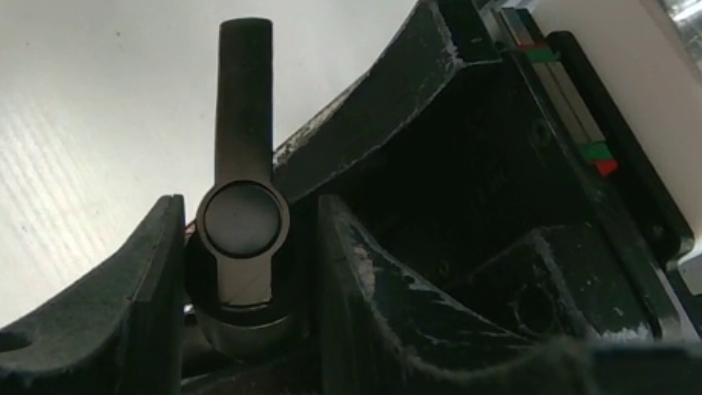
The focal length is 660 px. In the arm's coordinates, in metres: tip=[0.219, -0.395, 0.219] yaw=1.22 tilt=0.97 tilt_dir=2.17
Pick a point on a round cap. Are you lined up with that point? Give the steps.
Round cap: pixel (246, 215)
Going straight down, the gripper lands at: (254, 207)
Error right in the image ≈ -0.013 m
Error up in the image ≈ 0.004 m
Image right, in the arm's axes = (cos(yaw), sin(yaw)) = (cos(1.22), sin(1.22)) = (0.344, 0.939)
Image up, in the arm's axes = (-sin(yaw), cos(yaw)) = (-0.939, 0.344)
Move = error right × image right + error up × image up = -0.013 × (0.344, 0.939) + 0.004 × (-0.939, 0.344) = (-0.008, -0.011) m
New position = tip + move = (0.219, -0.395) + (-0.008, -0.011) = (0.211, -0.406) m
Distance to move = √((-0.008)² + (-0.011)²) = 0.014 m
Lined up (within 0.02 m)? 0.014 < 0.02, so yes
